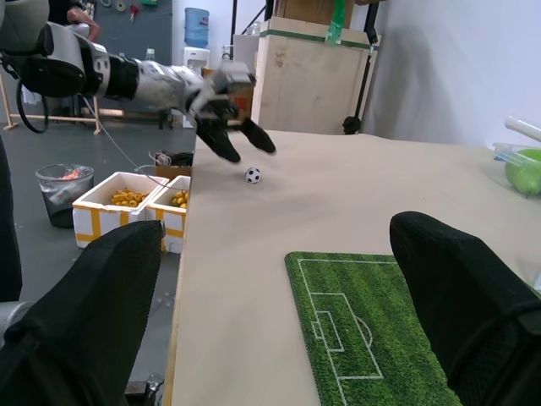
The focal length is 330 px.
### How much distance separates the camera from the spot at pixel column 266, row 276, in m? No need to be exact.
0.29 metres

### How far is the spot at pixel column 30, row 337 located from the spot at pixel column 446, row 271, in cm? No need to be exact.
8 centimetres

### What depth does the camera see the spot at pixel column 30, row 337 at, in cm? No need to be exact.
5 centimetres

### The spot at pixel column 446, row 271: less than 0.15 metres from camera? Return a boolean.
true

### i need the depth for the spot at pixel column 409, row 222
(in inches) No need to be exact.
4 inches

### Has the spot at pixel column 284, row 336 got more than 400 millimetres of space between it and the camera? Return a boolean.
false

